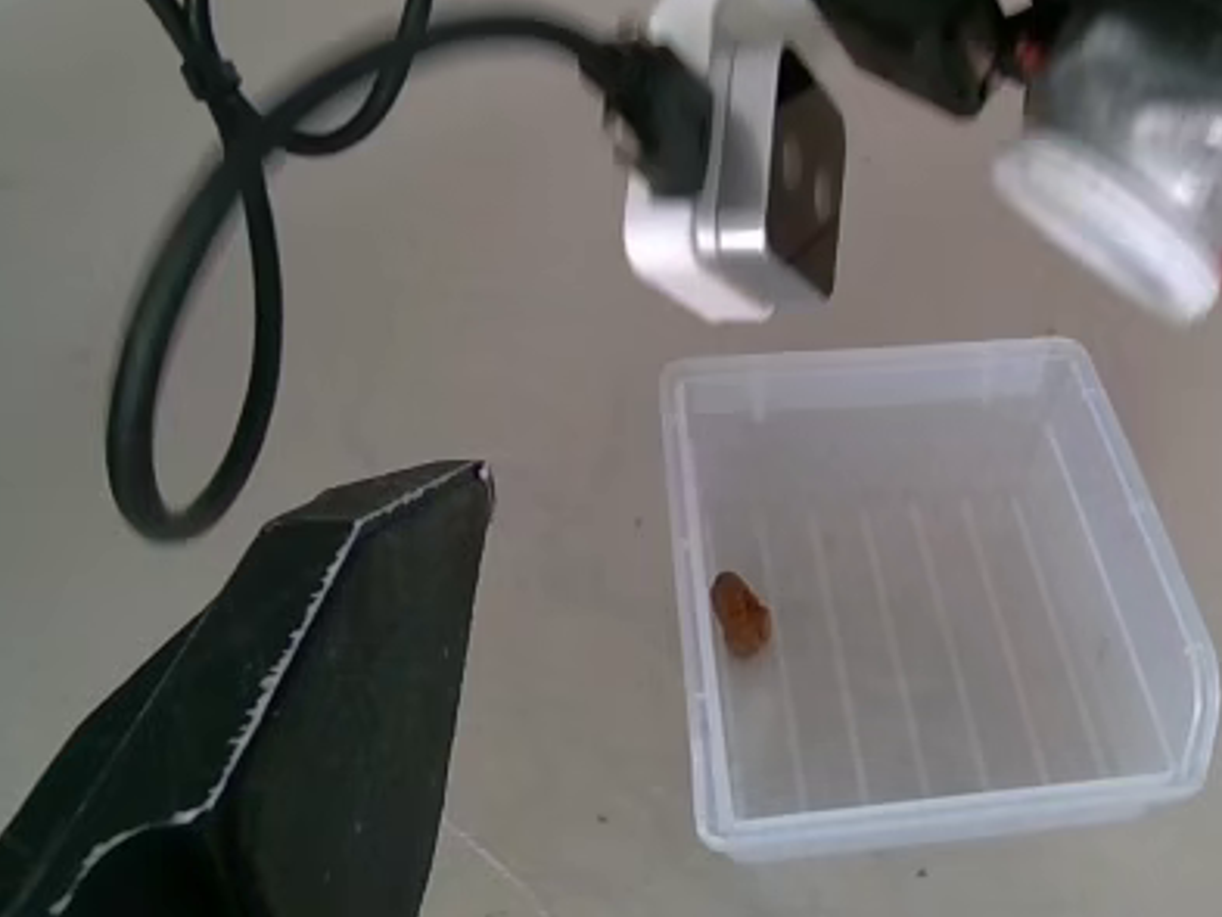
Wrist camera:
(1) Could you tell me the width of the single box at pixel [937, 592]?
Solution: 10.7 cm
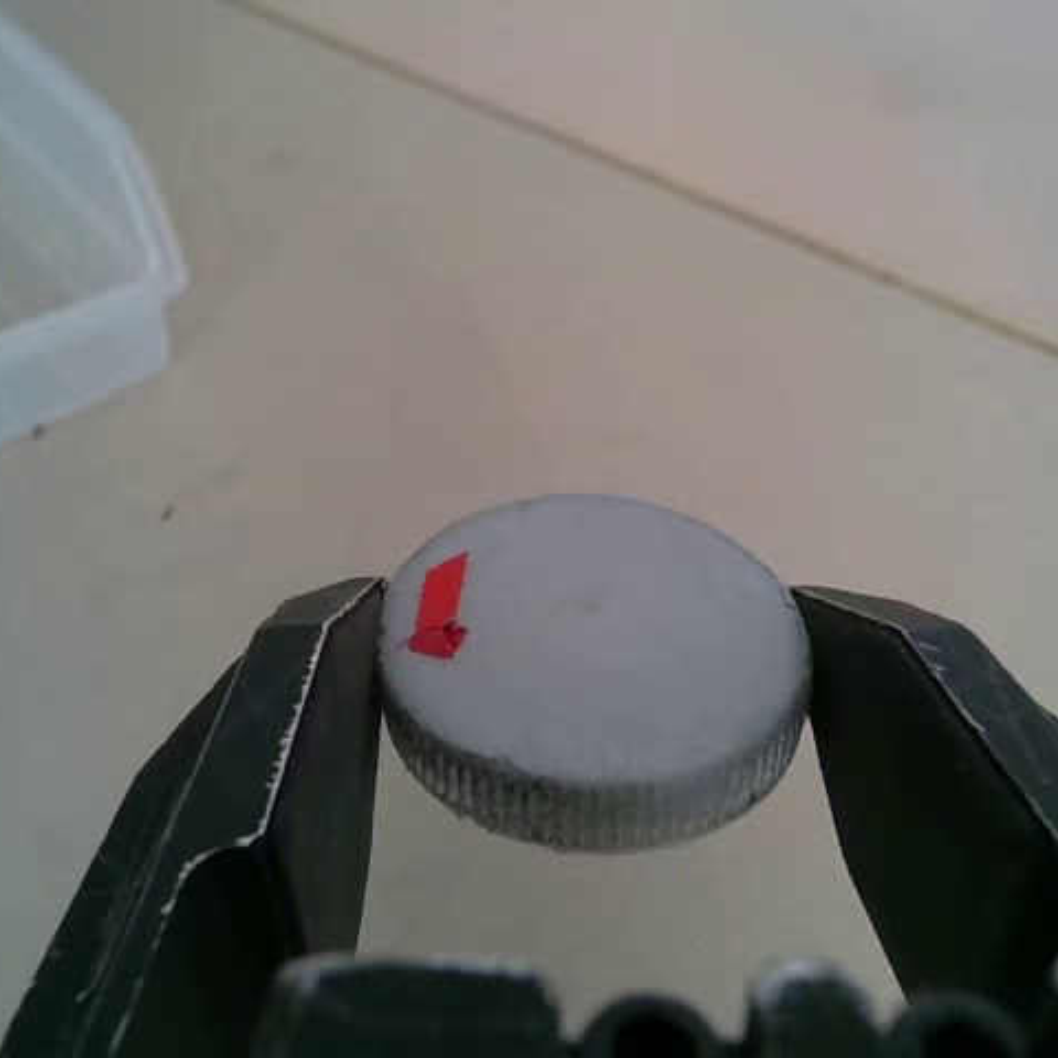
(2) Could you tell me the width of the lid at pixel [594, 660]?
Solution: 4.3 cm
